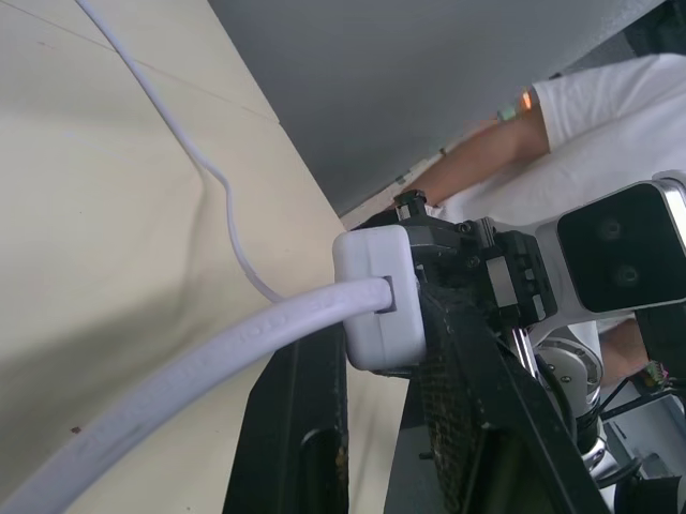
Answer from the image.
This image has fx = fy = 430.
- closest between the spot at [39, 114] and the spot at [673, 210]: spot at [673, 210]
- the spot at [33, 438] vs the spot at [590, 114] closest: spot at [33, 438]
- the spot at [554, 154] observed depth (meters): 0.778
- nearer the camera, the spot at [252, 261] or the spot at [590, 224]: spot at [590, 224]
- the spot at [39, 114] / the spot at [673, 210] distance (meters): 0.277
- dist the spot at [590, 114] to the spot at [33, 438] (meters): 0.891
